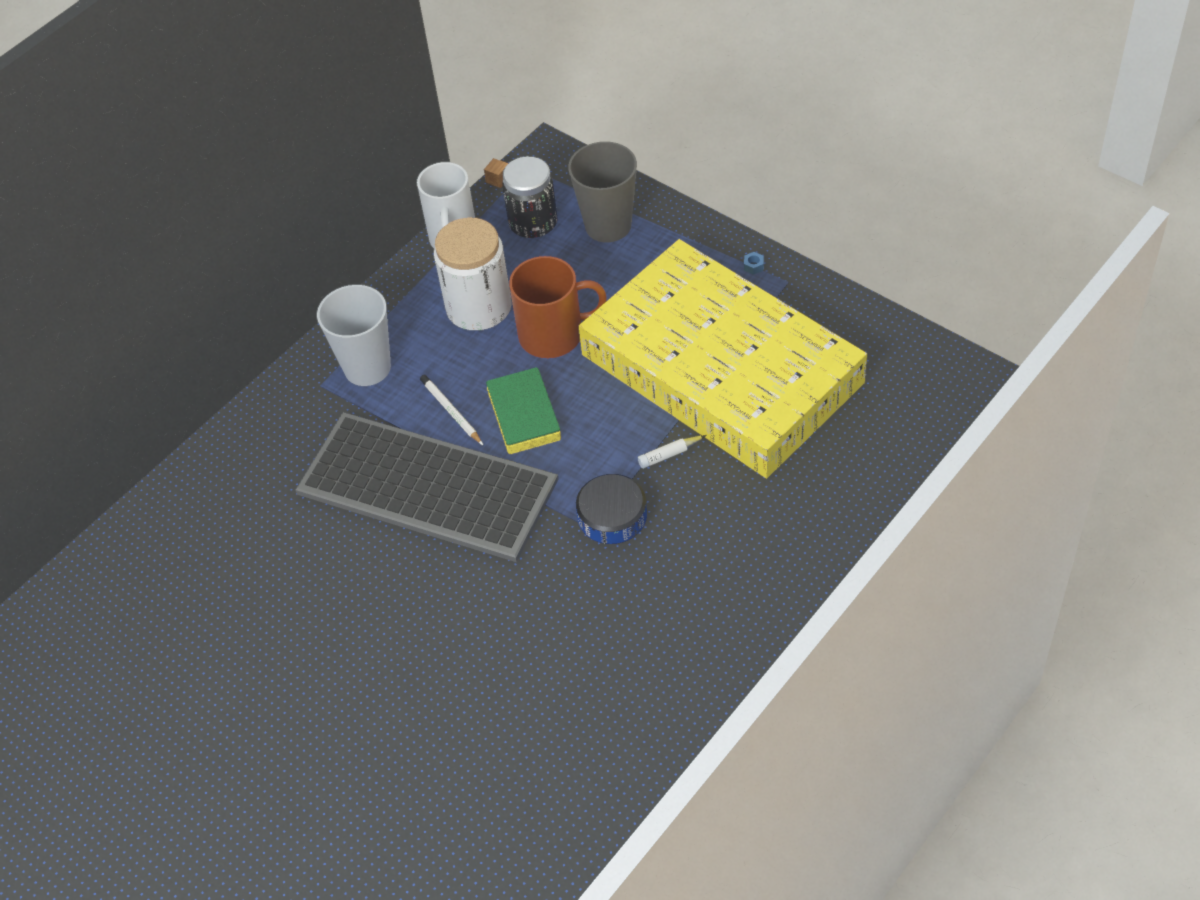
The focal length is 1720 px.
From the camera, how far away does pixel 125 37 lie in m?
2.130

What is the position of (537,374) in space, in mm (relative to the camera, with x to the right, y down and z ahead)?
(-80, -97, 2211)

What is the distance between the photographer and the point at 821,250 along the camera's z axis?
10.810 feet

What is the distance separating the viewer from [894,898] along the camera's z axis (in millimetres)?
2521

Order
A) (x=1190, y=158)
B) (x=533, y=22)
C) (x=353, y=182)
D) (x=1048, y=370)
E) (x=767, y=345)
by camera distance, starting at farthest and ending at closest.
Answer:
(x=533, y=22) → (x=1190, y=158) → (x=353, y=182) → (x=767, y=345) → (x=1048, y=370)

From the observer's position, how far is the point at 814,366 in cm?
214.1

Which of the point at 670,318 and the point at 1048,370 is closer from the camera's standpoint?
the point at 1048,370

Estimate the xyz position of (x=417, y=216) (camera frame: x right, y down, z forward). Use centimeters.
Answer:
(-29.8, -38.1, 281.1)

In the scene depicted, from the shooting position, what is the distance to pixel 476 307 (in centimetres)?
225.1

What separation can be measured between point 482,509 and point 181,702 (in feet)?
1.378

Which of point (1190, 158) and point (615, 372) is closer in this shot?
point (615, 372)

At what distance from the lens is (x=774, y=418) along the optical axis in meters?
2.097

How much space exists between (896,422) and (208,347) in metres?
1.034

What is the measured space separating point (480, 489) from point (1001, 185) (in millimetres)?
1655

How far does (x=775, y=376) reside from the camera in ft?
7.008

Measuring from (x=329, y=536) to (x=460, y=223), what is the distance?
0.443 metres

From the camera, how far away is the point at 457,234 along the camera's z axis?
2.219 meters

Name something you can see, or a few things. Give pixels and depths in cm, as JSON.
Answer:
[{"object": "pencil", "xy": [450, 408], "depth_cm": 220.6}, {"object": "jar", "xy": [529, 197], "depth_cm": 232.3}]
